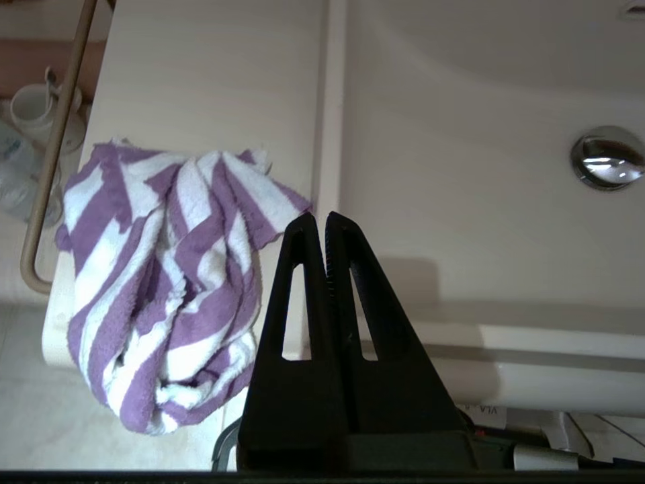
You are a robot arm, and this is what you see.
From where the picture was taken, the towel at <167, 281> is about 13.7 inches away.
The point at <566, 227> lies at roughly 17.9 inches from the camera.
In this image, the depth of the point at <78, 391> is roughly 42.8 inches.
